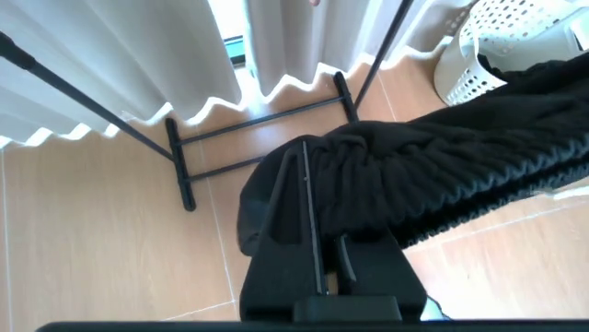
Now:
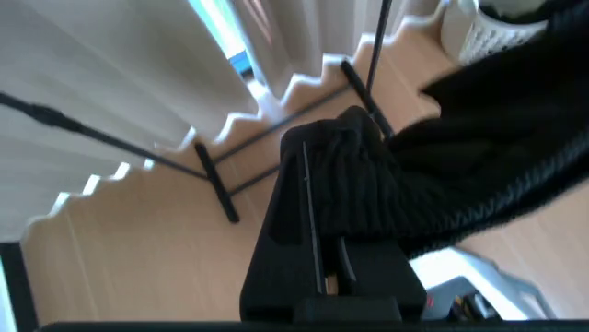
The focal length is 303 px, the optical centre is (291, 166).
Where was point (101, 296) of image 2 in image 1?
[21, 262]
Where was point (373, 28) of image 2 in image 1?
[373, 50]
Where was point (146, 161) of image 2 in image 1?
[109, 127]
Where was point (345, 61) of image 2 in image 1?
[339, 74]
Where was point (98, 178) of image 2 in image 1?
[48, 133]
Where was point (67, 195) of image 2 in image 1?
[8, 140]
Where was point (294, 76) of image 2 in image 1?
[286, 76]
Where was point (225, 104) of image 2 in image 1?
[207, 87]
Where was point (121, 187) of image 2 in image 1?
[74, 148]
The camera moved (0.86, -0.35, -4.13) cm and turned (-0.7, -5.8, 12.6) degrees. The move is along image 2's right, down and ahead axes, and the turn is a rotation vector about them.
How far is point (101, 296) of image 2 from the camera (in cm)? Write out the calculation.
Match in image 1: (21, 262)
Lens distortion: small
With the camera's turn undone = (21, 262) rotated by (0.7, 5.8, -12.6) degrees = (96, 300)
Shift in x = 96 - 101 = -5 px, too small to triangulate
Depth by eye: about 131.4 cm
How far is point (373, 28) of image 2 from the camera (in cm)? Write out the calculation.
Match in image 1: (373, 50)
Lens distortion: small
With the camera's turn undone = (373, 50) rotated by (0.7, 5.8, -12.6) degrees = (378, 23)
Shift in x = 378 - 373 = 5 px, too small to triangulate
Depth by eye: about 127.3 cm
